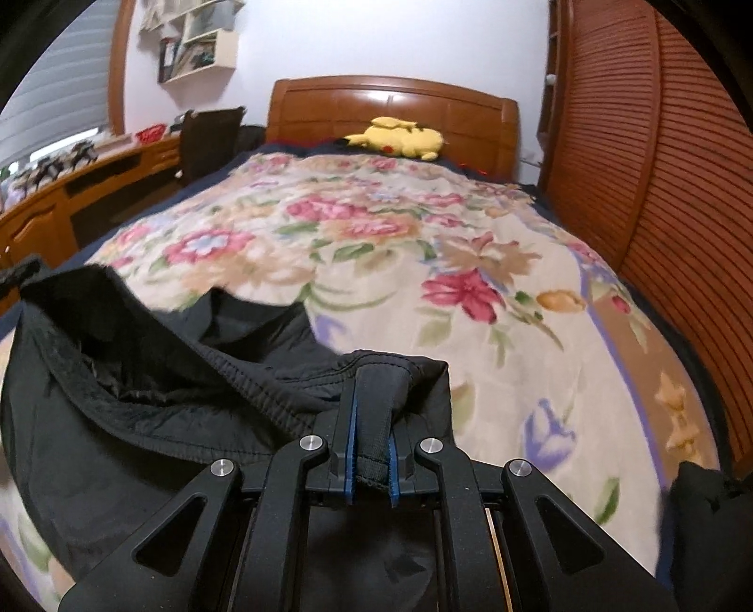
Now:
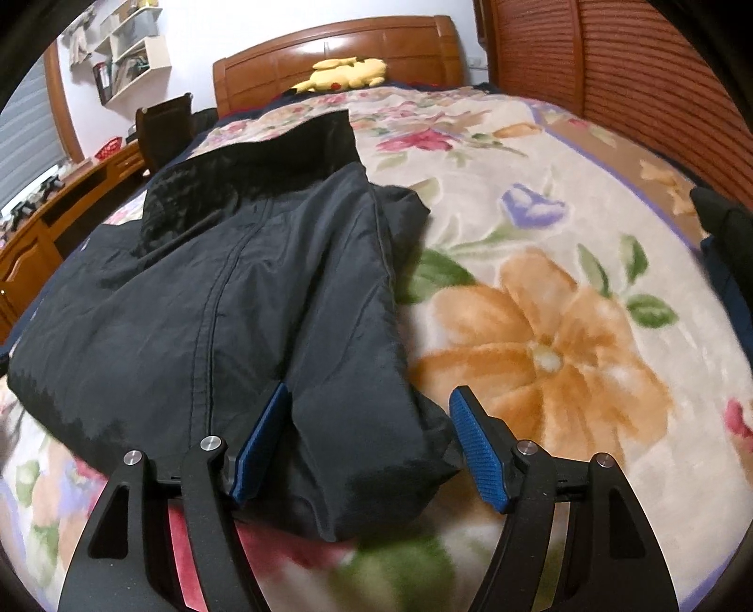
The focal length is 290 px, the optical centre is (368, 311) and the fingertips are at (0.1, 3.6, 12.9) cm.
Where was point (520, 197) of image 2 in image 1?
[540, 425]
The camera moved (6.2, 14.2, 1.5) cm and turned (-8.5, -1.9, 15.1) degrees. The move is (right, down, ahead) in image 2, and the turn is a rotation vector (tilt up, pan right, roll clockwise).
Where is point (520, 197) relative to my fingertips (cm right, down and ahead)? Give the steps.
Same point in image 1: (540, 425)
Lens distortion: too large to triangulate
Depth ≈ 24.2 cm
Right of the camera ≈ 15.0 cm
Down from the camera ≈ -11.2 cm
From the fingertips = (right, down, depth) − fingertips = (15.0, -11.2, 24.2) − (0.1, 3.6, 12.9) = (14.9, -14.8, 11.3) cm
Between the fingers? no
